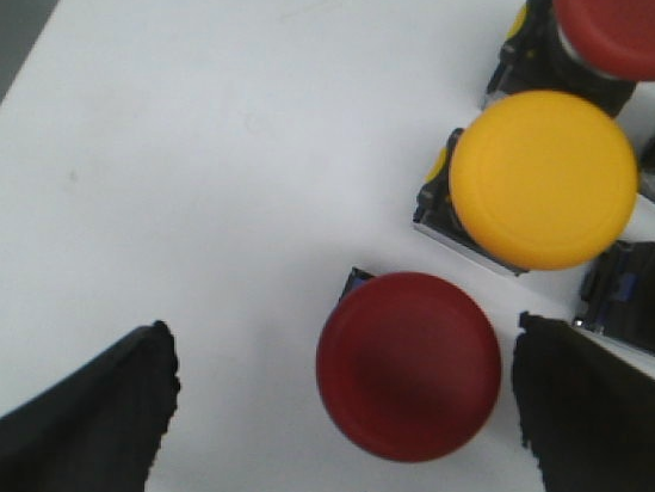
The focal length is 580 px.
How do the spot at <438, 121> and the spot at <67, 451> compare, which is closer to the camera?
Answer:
spot at <67, 451>
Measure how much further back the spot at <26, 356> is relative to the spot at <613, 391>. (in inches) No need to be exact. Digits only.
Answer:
5
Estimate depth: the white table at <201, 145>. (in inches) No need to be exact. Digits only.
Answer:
8
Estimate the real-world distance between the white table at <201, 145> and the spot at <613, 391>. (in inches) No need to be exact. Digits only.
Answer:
6
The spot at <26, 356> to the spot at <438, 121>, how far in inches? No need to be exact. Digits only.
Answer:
6
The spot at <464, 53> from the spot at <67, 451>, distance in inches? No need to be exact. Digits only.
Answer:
7
